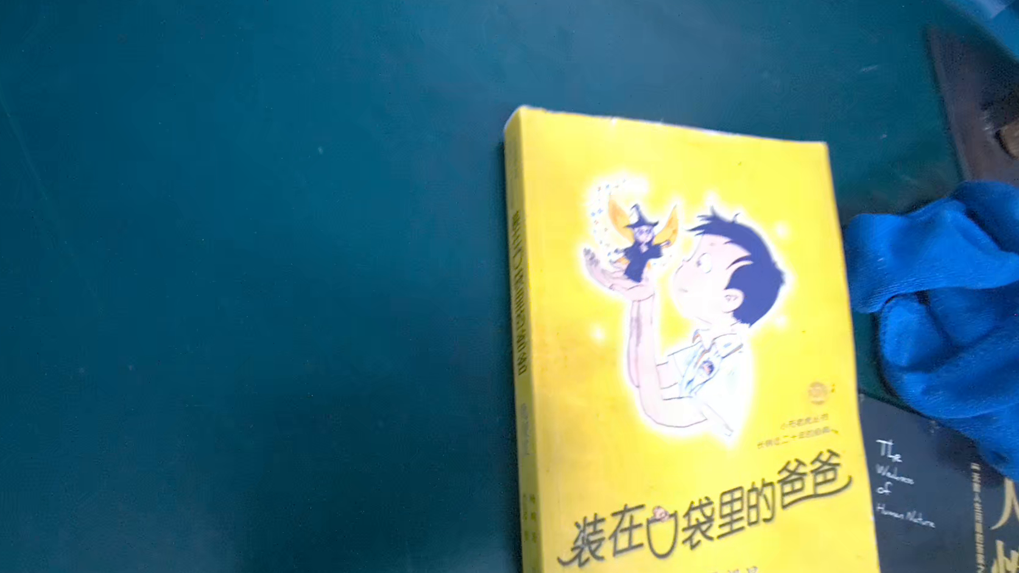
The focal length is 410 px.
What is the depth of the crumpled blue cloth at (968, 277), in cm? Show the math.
Actual size ~ 12.2 cm
Edge pixels: (968, 181), (968, 437)
Size in the image = 437 - 181 = 256 px
Depth = focal length * actual size / size in the image = 410 * 12.2 / 256 = 19.5 cm
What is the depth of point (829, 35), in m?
0.24
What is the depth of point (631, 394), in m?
0.14
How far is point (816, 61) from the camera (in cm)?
23.5
